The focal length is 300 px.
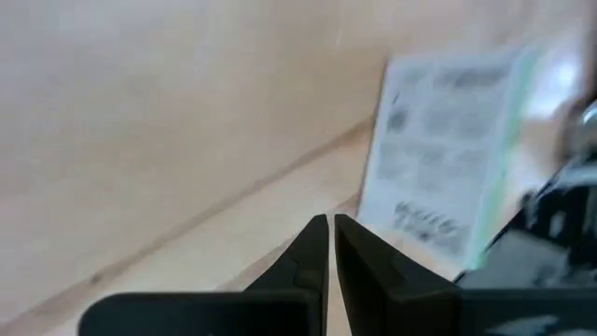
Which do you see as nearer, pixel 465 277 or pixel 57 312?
pixel 57 312

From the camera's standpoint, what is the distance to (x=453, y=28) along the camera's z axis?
0.24 metres

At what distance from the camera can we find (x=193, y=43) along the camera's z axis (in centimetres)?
13.8

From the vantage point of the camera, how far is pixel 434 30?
0.23 meters

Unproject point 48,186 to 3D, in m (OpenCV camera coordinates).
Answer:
(-0.103, 0.006, 0.121)

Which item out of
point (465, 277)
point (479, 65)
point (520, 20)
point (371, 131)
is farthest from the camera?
point (465, 277)

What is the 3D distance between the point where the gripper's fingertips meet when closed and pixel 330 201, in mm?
101

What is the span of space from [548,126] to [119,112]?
0.48 m

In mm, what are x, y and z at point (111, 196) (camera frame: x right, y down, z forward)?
(-85, 11, 135)

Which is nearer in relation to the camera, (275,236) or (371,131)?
(275,236)

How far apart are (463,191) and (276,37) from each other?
136 mm

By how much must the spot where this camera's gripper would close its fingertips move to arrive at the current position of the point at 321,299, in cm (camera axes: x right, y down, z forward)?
(-0.6, 0.5, -5.3)

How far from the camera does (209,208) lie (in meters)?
0.16

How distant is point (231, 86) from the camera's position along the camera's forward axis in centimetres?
15.3

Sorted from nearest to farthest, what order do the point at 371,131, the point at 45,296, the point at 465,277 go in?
the point at 45,296
the point at 371,131
the point at 465,277

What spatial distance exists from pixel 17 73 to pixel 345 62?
0.16 metres

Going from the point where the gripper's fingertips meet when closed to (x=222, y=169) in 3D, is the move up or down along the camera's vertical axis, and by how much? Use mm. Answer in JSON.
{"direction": "up", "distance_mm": 20}

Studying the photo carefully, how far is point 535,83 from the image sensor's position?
341 mm

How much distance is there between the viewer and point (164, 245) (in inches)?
6.05

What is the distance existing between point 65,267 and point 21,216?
29 mm

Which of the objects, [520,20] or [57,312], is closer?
[57,312]

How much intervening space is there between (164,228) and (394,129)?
0.503 ft

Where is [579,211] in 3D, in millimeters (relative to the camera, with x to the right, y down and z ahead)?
(520, 75, 557)

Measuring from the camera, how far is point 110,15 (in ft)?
0.39

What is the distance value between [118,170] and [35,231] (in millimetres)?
39

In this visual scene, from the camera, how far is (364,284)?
0.07m

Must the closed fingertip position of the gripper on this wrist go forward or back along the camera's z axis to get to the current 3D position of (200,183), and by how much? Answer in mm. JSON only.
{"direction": "forward", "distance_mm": 46}
